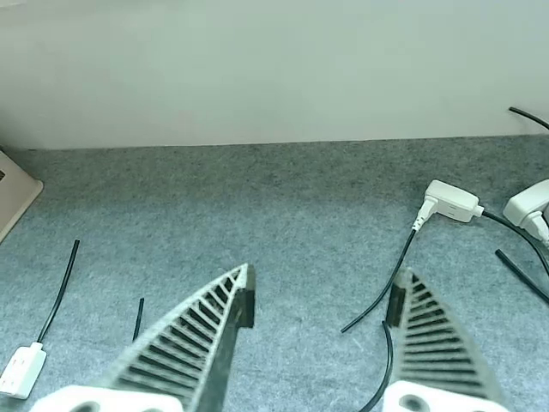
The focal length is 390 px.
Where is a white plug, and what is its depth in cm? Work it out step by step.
Location: (21, 372)
Endpoints: (8, 362), (37, 376)
Span in pixels = √((37 − 8)² + (376 − 362)²) = 32 px
True span ≈ 3.6 cm
Depth = focal length × true span / span in pixels = 390 × 3.6 / 32 = 43.9 cm
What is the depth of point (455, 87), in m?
0.406
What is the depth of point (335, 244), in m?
0.422
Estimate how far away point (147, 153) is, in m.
0.589
